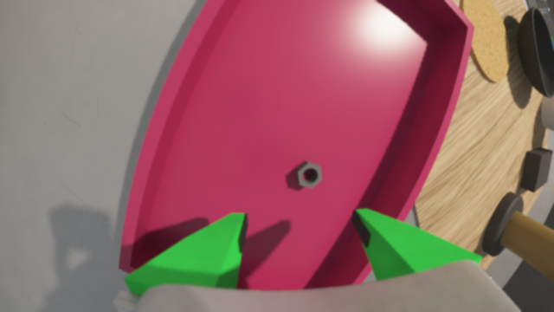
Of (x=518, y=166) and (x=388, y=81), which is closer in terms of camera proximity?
(x=388, y=81)

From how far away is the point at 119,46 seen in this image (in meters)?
0.10

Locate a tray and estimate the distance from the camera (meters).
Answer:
(288, 112), 0.118 meters

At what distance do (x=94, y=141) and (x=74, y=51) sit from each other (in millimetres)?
64

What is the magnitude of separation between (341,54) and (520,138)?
28.1 centimetres

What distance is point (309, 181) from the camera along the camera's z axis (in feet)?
0.41

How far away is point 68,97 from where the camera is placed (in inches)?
3.94

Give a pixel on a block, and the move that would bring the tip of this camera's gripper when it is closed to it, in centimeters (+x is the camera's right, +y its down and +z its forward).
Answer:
(529,169), offset (33.7, -1.0, 6.9)

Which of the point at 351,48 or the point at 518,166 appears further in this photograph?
the point at 518,166

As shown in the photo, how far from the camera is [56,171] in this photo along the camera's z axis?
0.355ft

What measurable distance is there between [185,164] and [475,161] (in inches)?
9.42

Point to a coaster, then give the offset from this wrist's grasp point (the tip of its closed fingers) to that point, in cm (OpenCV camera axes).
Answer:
(487,38), offset (18.8, -13.9, 2.5)

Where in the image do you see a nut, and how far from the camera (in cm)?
(313, 178), 12.5 cm

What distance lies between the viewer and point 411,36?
11.8 cm

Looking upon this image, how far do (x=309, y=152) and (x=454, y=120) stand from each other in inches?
5.03

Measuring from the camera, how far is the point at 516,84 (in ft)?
0.48

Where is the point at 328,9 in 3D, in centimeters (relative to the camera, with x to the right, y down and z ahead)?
(2.9, -8.4, 10.8)

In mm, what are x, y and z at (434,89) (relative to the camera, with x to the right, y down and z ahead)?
(103, -43, 118)

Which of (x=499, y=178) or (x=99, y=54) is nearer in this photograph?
(x=99, y=54)

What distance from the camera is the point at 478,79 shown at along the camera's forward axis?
0.447ft

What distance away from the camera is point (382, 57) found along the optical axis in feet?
0.39
